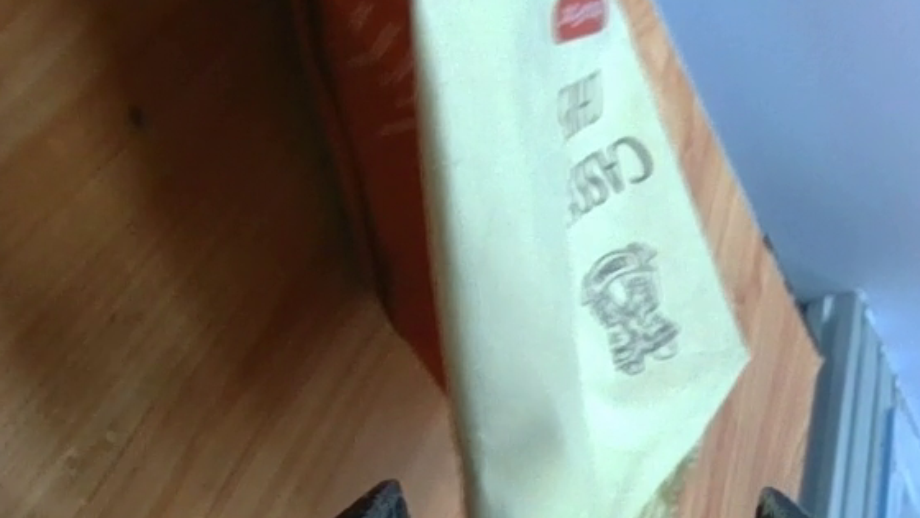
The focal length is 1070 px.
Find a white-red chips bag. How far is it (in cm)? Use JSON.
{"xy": [526, 221], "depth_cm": 15.6}
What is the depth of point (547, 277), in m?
0.165
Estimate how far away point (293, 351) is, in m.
0.212
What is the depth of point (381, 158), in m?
0.207
